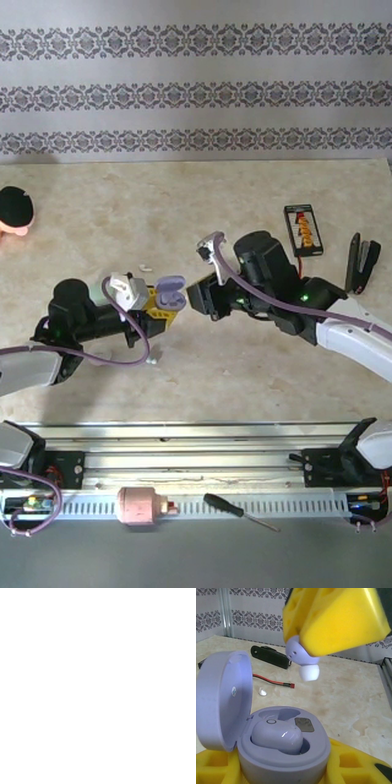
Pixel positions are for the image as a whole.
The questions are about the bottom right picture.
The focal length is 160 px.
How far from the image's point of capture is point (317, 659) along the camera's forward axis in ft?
0.296

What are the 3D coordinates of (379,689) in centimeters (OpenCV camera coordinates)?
(23.7, 1.1, 46.0)

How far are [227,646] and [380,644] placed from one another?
603 mm

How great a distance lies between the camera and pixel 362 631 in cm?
7.5

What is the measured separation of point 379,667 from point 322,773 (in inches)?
24.67

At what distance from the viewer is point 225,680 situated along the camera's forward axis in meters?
0.078

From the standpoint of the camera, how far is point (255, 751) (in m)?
0.062

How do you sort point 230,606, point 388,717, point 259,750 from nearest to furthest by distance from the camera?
point 259,750, point 388,717, point 230,606

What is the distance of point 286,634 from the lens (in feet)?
0.323

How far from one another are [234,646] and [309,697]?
41.0 centimetres

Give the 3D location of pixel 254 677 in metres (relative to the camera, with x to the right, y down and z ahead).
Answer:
(-0.113, -0.025, 0.453)

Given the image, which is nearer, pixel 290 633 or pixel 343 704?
pixel 290 633

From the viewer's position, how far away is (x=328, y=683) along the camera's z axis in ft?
1.524

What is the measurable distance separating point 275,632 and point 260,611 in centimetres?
11.5

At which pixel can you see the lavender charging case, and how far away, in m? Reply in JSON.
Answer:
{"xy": [285, 753], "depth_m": 0.065}

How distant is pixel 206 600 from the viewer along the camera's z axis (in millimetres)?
643

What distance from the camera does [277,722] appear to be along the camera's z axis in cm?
7.3

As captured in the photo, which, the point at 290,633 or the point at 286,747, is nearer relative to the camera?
the point at 286,747
